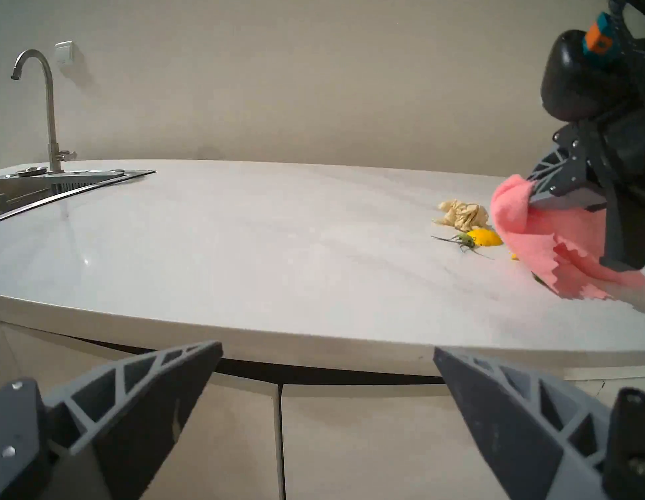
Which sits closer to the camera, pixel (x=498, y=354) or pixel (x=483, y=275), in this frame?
Pixel (x=498, y=354).
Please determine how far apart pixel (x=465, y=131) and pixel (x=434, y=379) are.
1068mm.
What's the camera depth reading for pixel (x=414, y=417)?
161mm.
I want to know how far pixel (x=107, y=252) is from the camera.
259mm.
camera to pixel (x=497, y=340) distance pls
169mm.
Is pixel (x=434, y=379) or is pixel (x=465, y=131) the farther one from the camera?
Pixel (x=465, y=131).
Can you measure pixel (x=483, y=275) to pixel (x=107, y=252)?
311mm.
